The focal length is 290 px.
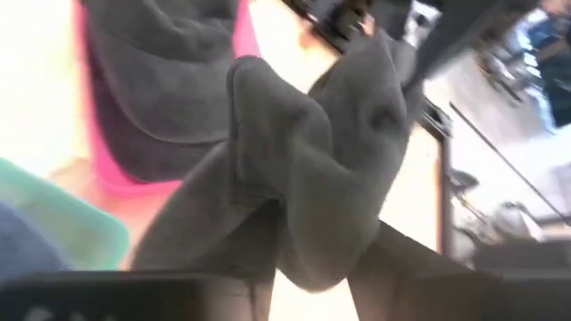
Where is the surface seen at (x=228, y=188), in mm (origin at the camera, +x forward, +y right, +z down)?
(105, -20, 10)

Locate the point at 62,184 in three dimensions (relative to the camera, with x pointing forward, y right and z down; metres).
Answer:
(0.249, -0.193, 0.019)

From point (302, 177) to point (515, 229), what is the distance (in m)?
3.80

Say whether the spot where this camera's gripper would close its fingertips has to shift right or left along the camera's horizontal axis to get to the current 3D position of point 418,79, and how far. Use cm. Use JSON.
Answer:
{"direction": "right", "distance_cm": 5.0}

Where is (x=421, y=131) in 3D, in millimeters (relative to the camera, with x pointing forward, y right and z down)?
(646, 309, -69)

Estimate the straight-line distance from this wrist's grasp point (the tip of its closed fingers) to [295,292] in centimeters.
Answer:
27.0

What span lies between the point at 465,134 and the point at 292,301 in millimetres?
3413

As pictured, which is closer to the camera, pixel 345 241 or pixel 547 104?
pixel 345 241

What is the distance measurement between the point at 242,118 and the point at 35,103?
0.27 m

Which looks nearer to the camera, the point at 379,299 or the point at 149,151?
the point at 379,299

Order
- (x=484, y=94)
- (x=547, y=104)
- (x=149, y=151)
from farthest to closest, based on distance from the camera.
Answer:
(x=547, y=104)
(x=484, y=94)
(x=149, y=151)

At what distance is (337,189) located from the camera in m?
0.08

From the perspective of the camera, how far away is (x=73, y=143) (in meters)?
0.27

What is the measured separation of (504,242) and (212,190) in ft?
9.23

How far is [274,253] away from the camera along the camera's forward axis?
0.08m

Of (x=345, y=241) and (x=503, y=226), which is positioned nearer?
(x=345, y=241)

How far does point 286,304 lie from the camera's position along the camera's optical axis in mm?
331

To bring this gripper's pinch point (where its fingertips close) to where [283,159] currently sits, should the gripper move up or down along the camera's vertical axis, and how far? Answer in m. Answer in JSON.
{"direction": "up", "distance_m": 0.019}

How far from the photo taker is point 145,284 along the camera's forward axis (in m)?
0.03

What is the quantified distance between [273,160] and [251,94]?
2.3cm

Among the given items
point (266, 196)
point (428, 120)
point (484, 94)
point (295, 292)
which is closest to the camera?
point (266, 196)

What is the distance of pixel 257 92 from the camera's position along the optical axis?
0.300ft

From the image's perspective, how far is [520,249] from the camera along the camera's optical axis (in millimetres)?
2112

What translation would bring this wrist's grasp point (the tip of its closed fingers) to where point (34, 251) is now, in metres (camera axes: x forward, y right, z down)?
(0.054, -0.152, 0.033)

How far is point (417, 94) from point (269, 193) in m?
0.08

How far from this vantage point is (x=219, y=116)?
0.906ft

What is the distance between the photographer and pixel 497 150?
3.38 metres
